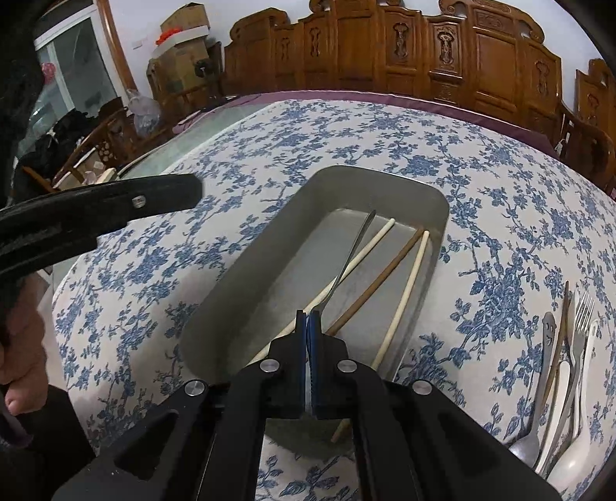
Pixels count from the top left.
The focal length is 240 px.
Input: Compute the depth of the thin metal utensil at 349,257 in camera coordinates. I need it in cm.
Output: 21.0cm
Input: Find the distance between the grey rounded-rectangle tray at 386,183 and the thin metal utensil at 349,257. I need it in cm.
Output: 7.6cm
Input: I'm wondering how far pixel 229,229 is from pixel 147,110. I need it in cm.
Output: 175.7cm
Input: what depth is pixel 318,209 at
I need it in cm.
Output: 23.7cm
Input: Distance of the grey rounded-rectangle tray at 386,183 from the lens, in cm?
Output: 20.5cm
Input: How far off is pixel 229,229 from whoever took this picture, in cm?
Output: 26.9cm
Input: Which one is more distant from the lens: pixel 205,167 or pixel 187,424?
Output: Pixel 205,167
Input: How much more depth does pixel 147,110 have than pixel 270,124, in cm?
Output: 73.5cm
